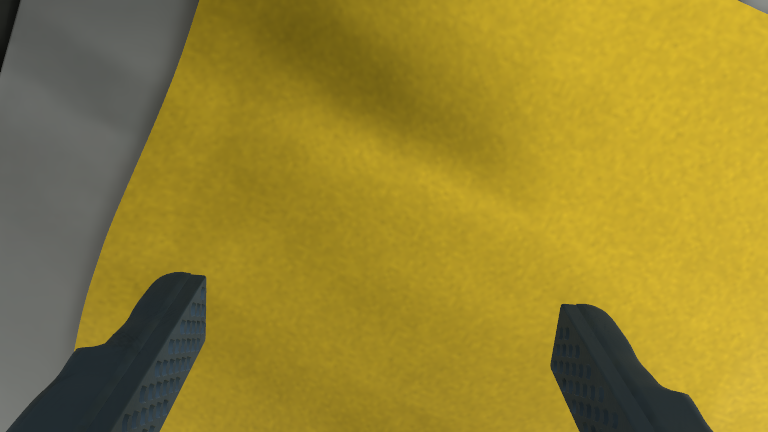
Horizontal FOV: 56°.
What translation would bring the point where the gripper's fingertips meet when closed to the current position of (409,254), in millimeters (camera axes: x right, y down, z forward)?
(9, -11, 80)

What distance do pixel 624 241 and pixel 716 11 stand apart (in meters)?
0.078

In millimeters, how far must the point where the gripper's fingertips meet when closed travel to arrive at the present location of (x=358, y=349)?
95

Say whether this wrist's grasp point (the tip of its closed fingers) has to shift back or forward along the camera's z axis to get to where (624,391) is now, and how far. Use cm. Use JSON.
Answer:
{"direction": "back", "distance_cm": 3.8}

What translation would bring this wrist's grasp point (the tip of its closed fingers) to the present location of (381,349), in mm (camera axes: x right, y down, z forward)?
(0, 24, 92)

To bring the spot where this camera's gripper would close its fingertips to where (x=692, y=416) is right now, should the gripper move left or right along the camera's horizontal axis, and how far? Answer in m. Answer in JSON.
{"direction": "right", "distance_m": 0.053}

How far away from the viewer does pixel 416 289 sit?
9.89 inches

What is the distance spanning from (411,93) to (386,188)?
33 mm

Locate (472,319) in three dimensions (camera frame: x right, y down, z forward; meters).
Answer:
(0.031, 0.037, 0.255)

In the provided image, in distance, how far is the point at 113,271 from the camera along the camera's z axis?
24.8 cm

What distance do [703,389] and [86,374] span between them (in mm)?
224

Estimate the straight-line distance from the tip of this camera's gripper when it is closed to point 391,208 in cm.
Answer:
8.0

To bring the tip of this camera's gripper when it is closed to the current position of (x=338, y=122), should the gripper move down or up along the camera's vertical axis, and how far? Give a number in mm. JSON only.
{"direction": "up", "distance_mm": 55}

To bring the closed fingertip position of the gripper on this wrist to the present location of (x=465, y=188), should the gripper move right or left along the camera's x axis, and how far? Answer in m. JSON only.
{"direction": "right", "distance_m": 0.028}

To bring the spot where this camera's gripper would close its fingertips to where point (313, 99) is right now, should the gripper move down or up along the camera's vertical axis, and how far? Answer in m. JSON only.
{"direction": "up", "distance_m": 0.062}

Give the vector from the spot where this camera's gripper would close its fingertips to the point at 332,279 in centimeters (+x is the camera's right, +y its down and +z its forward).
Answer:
(-1.7, -0.2, 8.3)

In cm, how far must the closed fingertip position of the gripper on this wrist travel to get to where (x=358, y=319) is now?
8.9

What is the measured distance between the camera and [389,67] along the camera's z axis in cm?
22.7

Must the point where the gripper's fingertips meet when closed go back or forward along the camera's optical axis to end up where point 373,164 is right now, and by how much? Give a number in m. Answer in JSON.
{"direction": "forward", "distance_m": 0.070}

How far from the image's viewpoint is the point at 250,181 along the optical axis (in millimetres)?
239
